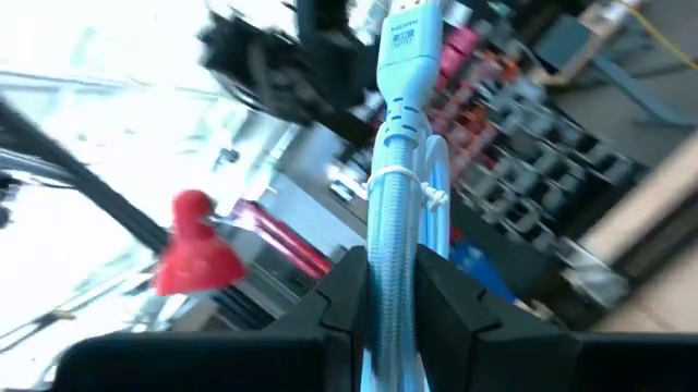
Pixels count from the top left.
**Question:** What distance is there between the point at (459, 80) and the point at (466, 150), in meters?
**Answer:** 0.411

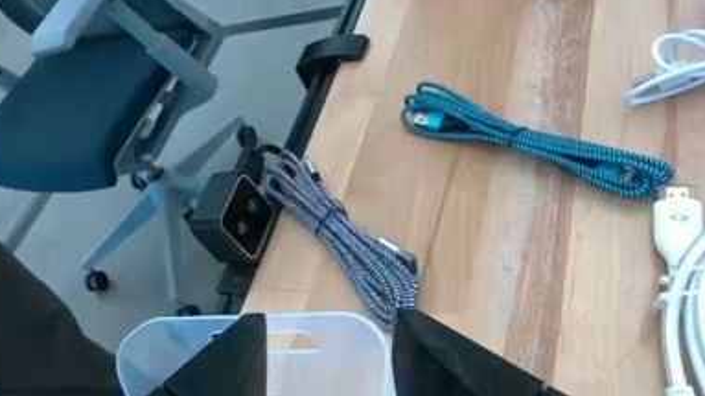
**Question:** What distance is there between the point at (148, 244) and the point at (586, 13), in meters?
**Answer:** 1.458

